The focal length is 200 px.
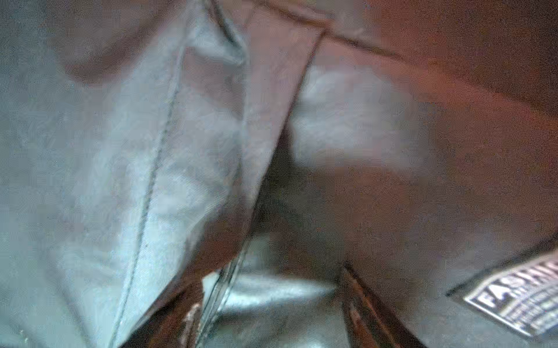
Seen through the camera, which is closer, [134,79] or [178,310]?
[178,310]

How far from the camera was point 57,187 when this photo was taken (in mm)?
103

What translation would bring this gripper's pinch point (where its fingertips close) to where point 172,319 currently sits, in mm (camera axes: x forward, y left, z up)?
(-27, 34, 2)

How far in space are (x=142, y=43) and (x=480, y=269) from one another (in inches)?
7.40

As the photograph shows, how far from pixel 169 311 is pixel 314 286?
0.067 m

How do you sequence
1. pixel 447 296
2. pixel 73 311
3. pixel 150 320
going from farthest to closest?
pixel 73 311
pixel 447 296
pixel 150 320

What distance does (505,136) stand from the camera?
0.089 metres

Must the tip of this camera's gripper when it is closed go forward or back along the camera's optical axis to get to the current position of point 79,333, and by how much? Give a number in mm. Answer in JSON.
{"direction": "forward", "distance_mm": 21}

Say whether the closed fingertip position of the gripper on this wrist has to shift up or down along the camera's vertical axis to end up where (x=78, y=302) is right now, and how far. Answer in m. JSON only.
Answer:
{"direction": "down", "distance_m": 0.022}

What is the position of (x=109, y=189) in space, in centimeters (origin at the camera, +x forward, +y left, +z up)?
(10.1, 8.5, -1.0)

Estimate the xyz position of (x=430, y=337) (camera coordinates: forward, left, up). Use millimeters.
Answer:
(90, -72, -73)

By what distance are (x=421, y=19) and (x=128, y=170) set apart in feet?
0.515

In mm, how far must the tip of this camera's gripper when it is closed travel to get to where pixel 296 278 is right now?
15

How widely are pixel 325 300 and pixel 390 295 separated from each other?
0.031 m

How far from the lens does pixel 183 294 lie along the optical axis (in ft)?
0.250

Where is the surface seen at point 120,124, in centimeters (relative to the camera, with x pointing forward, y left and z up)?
(9.8, 7.7, 2.1)

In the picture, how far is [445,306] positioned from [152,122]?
16.3cm

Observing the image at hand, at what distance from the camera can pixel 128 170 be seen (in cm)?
10.0

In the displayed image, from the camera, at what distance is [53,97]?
10.1cm

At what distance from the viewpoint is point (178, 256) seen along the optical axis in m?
0.105

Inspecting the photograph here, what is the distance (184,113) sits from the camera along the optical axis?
9.7cm

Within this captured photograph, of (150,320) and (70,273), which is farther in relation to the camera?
(70,273)

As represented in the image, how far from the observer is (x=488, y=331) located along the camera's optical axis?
0.288 ft

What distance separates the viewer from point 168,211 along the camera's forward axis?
0.339 feet

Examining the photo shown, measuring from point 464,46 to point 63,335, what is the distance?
0.853 feet

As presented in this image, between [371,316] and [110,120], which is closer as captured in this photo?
[371,316]

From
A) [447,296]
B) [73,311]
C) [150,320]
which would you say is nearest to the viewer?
[150,320]
